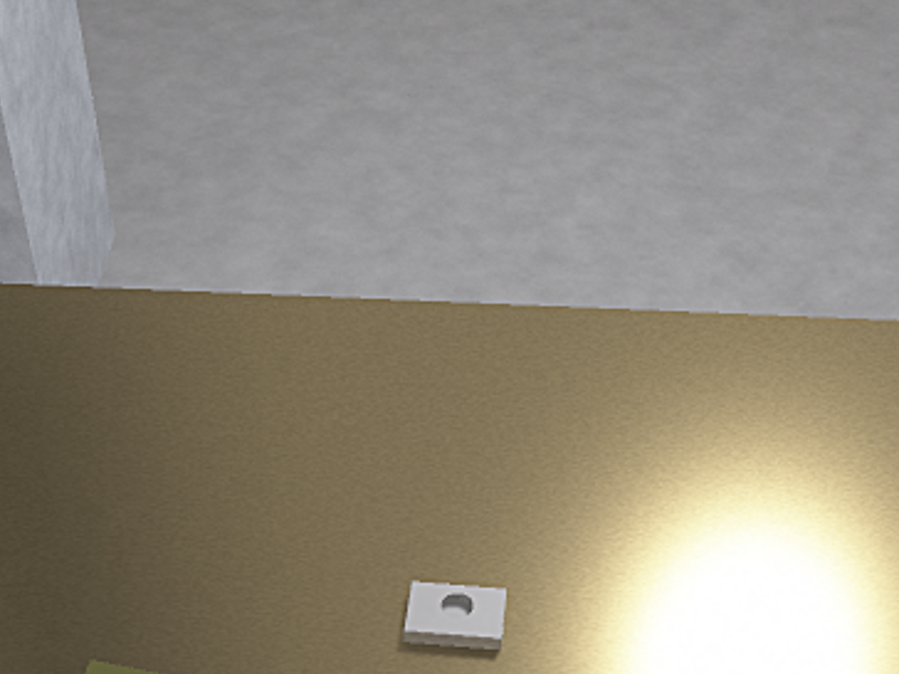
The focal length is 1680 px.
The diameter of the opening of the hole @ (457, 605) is 0.023 m.
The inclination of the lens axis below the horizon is 41 degrees.
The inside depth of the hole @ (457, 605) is 0.008 m.
